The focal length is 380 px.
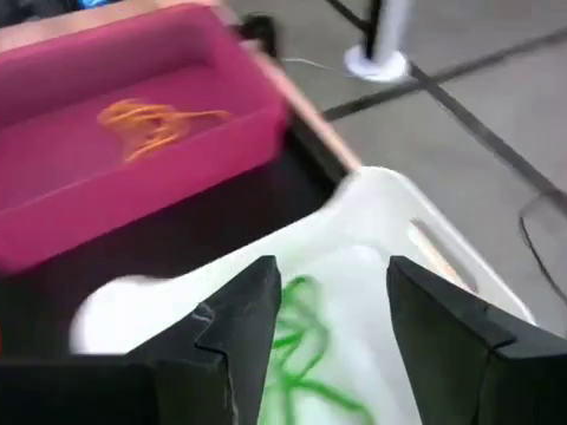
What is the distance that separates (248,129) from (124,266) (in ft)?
0.457

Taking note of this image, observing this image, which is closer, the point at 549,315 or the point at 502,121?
the point at 549,315

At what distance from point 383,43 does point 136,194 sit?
5.335 ft

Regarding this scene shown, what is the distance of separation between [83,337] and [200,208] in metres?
0.155

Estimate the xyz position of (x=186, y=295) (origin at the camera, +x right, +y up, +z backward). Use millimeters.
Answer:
(-56, -48, -225)

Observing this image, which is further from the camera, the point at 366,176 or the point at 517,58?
the point at 517,58

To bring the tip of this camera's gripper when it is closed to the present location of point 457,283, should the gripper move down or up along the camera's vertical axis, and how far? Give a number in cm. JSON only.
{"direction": "down", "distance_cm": 2.4}

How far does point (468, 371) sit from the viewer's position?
0.066 metres

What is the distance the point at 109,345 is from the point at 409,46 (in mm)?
2115

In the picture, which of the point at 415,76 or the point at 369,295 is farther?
the point at 415,76

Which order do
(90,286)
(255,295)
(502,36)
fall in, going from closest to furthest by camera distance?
(255,295) → (90,286) → (502,36)

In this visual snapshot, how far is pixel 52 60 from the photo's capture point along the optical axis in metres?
0.361

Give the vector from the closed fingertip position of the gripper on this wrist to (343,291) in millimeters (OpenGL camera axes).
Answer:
(25, -36, -155)

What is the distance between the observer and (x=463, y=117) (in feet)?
5.255

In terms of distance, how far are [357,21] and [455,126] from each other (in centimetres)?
88.6

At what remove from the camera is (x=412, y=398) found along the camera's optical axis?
0.727ft

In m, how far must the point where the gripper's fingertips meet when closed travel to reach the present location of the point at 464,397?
0.047

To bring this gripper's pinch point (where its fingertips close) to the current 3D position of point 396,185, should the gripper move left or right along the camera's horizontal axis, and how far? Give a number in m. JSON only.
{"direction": "right", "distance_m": 0.053}

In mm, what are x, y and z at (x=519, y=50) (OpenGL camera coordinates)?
(1221, 841, -1900)

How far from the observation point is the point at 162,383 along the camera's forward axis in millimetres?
35

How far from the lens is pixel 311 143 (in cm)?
34.1

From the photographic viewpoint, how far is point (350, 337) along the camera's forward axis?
248mm

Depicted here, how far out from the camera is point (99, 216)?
0.291 meters

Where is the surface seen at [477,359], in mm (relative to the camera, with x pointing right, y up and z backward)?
(33, -25, -63)

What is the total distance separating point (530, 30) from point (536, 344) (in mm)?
2581

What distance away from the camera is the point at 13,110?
37.3 centimetres

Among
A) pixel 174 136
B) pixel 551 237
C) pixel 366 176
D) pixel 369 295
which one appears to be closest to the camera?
pixel 366 176
